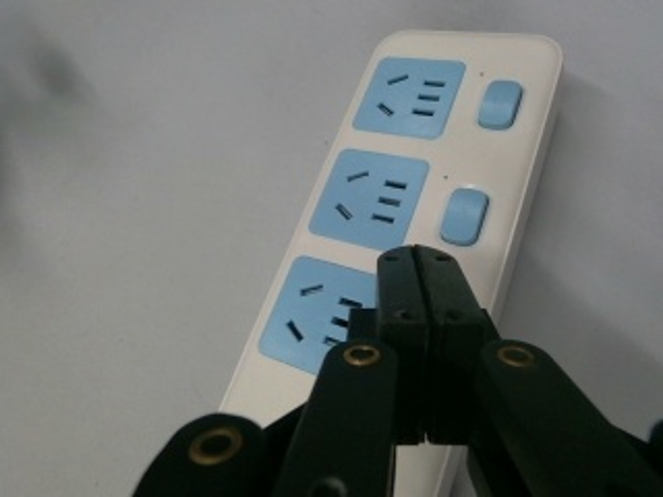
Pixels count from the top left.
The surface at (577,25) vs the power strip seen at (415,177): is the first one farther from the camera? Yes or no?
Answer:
yes
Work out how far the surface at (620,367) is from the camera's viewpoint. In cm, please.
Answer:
12.7
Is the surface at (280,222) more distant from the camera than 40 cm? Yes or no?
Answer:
no
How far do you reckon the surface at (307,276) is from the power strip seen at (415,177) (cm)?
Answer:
4.8
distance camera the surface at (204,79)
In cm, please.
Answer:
25.4
